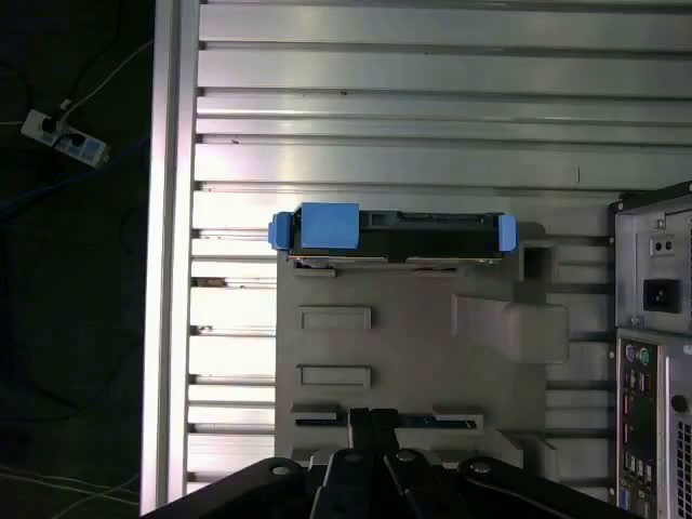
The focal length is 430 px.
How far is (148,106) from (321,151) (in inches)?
41.13

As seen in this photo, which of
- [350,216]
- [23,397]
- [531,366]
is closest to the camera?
[350,216]

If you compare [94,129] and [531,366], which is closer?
[531,366]

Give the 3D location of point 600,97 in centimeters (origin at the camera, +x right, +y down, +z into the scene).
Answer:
(21.8, -14.1, 35.9)

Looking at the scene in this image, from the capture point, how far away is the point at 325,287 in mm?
343

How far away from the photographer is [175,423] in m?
0.35

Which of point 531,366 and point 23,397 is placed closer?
point 531,366

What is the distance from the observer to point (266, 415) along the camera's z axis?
350 millimetres

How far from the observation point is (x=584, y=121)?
0.36 metres

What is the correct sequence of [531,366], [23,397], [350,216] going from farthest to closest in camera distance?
[23,397], [531,366], [350,216]

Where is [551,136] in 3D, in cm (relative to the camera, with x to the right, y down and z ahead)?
(17.5, -10.7, 35.7)

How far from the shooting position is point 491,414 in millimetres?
342

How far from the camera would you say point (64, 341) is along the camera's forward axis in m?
1.16

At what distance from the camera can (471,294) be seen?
0.34 meters

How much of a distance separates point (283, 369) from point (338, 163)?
0.569 ft

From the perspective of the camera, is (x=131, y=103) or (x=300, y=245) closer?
(x=300, y=245)

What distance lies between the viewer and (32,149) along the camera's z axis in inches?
46.33

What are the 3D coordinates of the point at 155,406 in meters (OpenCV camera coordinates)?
(-0.154, 0.116, 0.349)

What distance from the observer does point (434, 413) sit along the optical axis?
33.0 cm

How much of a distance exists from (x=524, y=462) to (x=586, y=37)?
355 millimetres

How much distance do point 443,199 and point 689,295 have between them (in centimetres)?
18.2

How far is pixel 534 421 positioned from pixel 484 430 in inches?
1.60

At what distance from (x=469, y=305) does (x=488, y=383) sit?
3.05 inches
